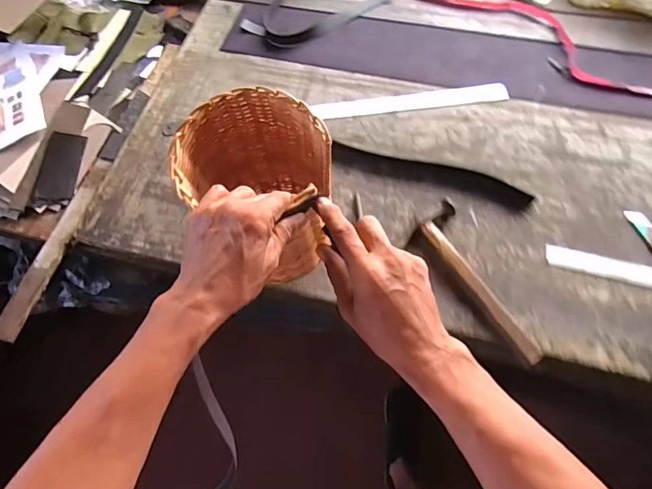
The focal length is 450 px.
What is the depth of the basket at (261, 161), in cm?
51.8
